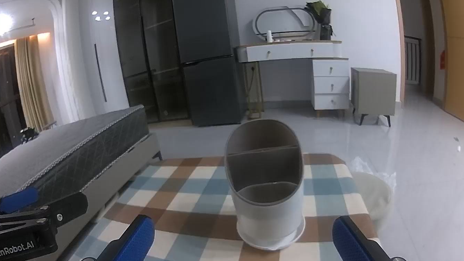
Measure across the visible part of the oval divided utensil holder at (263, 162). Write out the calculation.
Physical size: about 20.5 cm
Opposite edges: (260, 119), (270, 250)
Size in pixels = sqrt((270 - 260)^2 + (250 - 119)^2) = 131 px
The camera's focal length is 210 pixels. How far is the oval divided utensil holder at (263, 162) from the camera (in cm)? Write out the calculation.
Distance = focal length * physical size / size in pixels = 210 * 20.5 / 131 = 32.9 cm
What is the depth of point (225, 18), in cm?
155.7
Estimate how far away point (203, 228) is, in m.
0.382
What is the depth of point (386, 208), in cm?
55.4
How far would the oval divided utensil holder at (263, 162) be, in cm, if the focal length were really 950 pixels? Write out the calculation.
Distance = focal length * physical size / size in pixels = 950 * 20.5 / 131 = 148.7 cm
